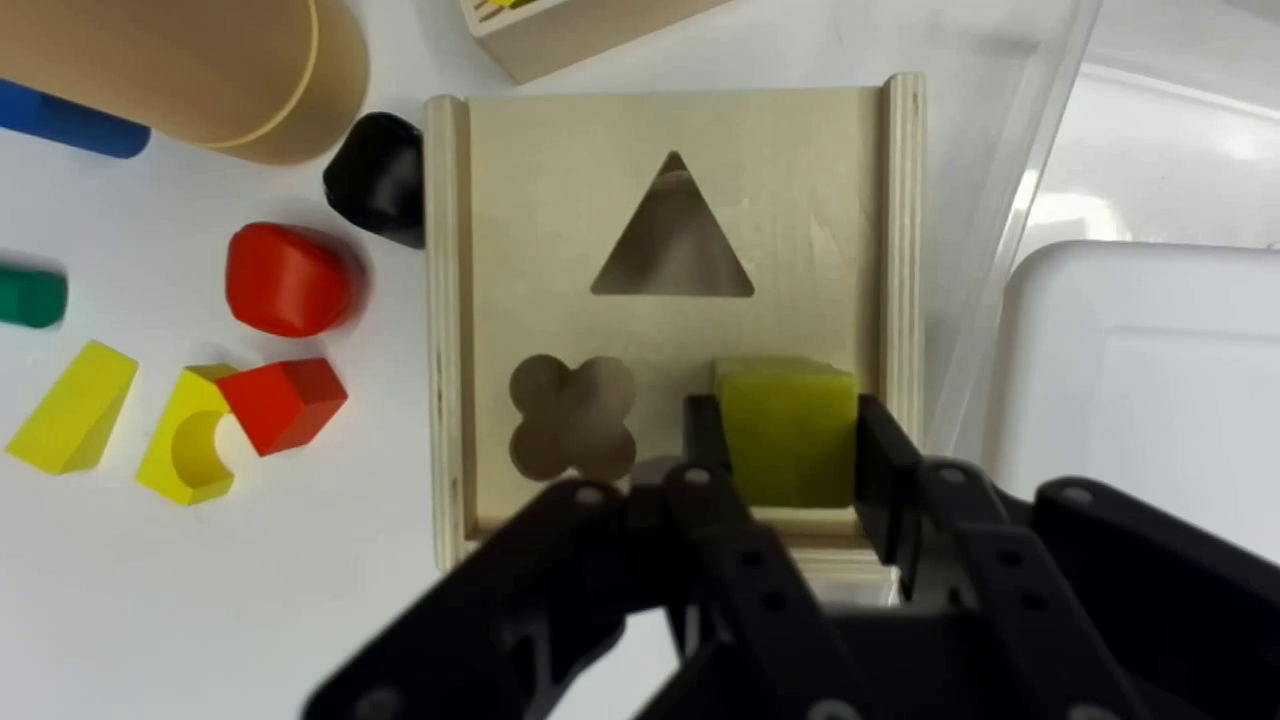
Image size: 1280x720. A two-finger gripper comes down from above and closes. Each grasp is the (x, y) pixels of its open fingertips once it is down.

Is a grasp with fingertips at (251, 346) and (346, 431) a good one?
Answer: Yes

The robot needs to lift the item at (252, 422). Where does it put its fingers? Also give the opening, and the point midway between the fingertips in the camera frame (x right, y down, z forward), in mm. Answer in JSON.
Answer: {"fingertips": [[242, 332], [352, 455]], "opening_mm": 81, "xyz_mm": [-170, 16, 359]}

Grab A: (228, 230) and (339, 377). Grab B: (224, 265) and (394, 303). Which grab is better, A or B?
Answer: B

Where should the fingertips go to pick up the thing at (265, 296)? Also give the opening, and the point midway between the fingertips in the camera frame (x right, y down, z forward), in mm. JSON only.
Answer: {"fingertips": [[222, 278], [391, 251]], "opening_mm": 86, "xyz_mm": [-162, -46, 349]}

